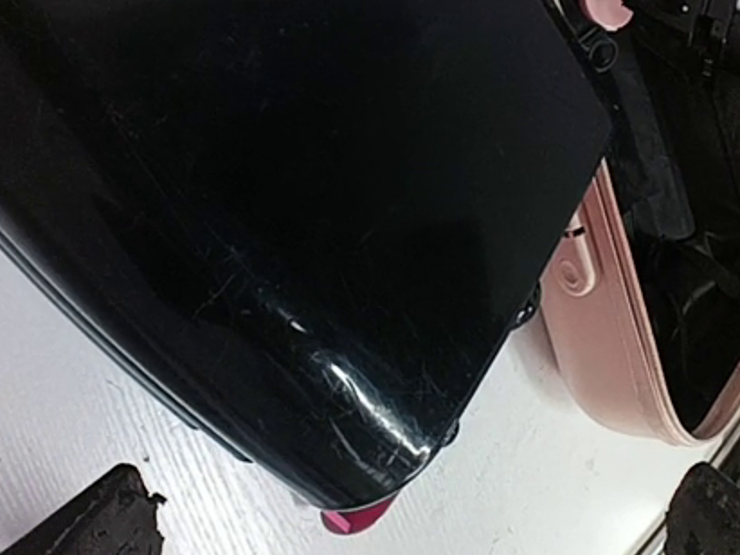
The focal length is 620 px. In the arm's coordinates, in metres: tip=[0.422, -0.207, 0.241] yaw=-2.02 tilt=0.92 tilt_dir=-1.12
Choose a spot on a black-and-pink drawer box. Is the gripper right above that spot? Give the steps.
Black-and-pink drawer box: pixel (218, 94)
Going straight down, the gripper lands at: (277, 460)
Offset right in the picture ≈ -0.023 m
Offset up in the picture ≈ 0.079 m
Picture right, in the arm's axes = (cos(yaw), sin(yaw)) = (cos(-2.02), sin(-2.02)) = (-0.434, -0.901)
Picture up, in the arm's axes = (-sin(yaw), cos(yaw)) = (0.901, -0.434)
Move = offset right × picture right + offset up × picture up = -0.023 × (-0.434, -0.901) + 0.079 × (0.901, -0.434) = (0.081, -0.014) m
New position = tip + move = (0.422, -0.207) + (0.081, -0.014) = (0.503, -0.221) m
Length of the move = √(0.081² + (-0.014)²) = 0.082 m
Lined up (within 0.02 m)? 0.082 ≥ 0.02, so no
